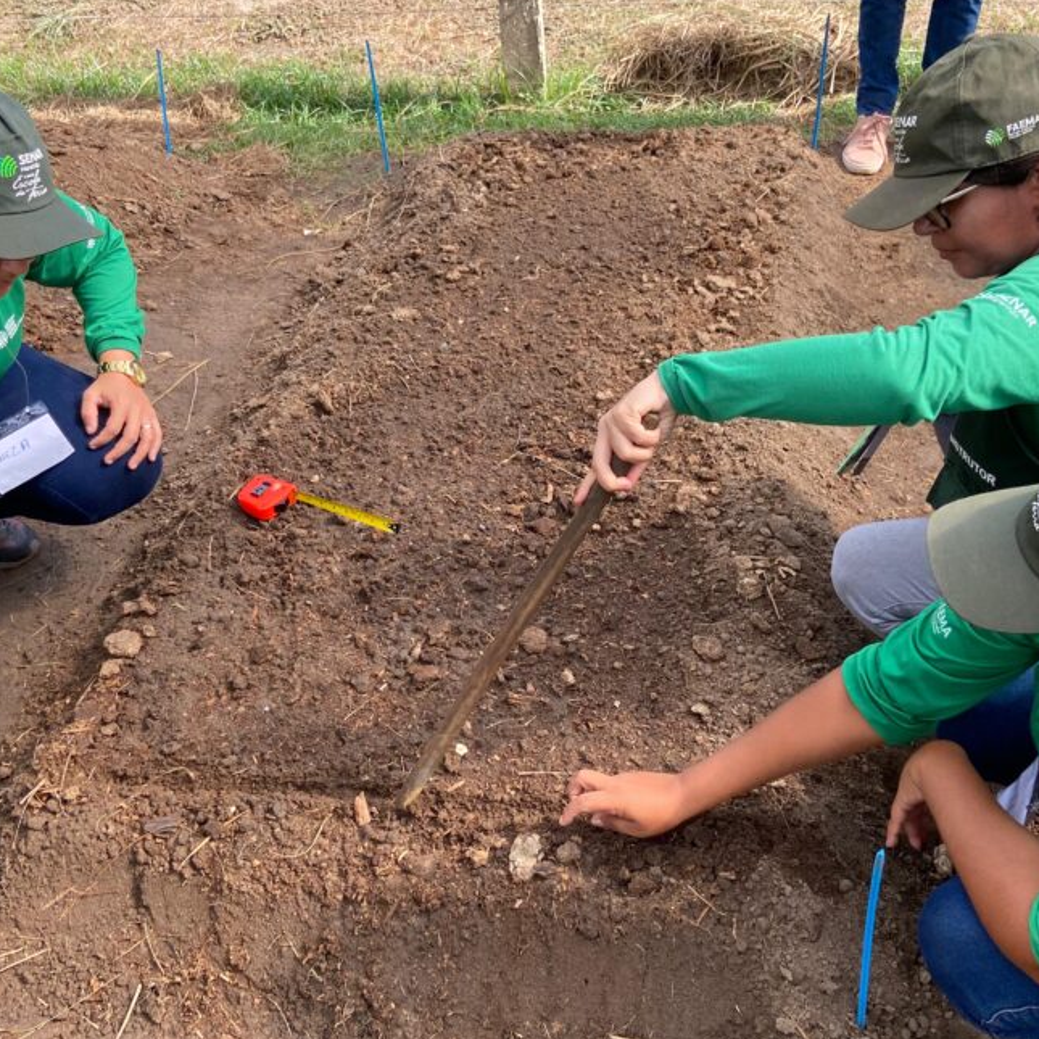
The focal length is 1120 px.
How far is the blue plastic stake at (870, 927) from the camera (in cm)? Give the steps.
Endpoints: (881, 847), (858, 1027)
Physical span ≈ 29.3 cm
Span in the image = √((881 - 858)² + (1027 - 847)²) = 181 px
Distance = focal length · physical span / span in the image = 1120 · 29.3 / 181 = 181.3 cm
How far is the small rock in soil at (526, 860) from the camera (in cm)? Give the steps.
Endpoints: (525, 833), (525, 882)
Physical span ≈ 9.2 cm
Span in the image = 882 - 833 = 49 px
Distance = focal length · physical span / span in the image = 1120 · 9.2 / 49 = 210.3 cm
